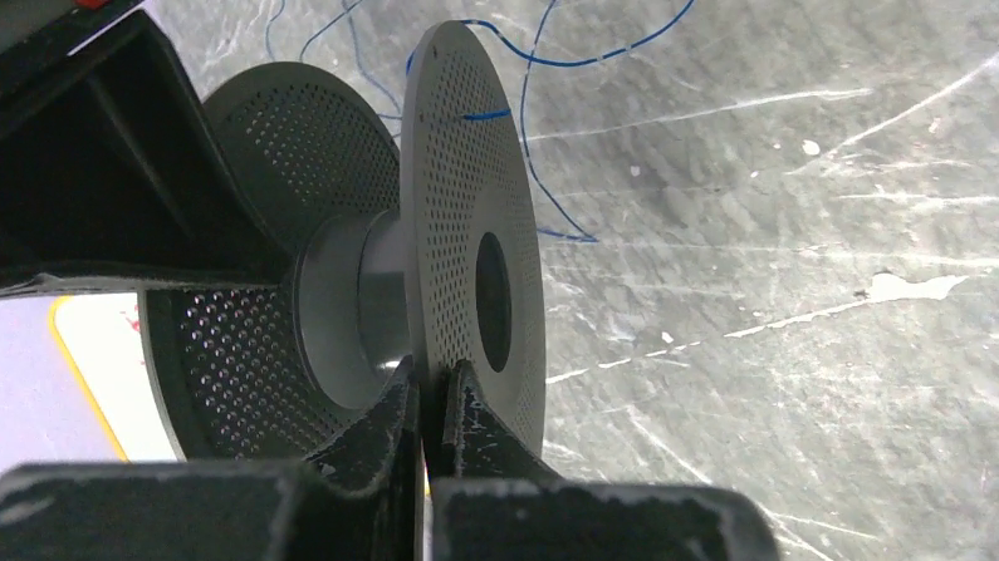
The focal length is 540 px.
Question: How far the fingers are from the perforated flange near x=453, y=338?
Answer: 1.4 cm

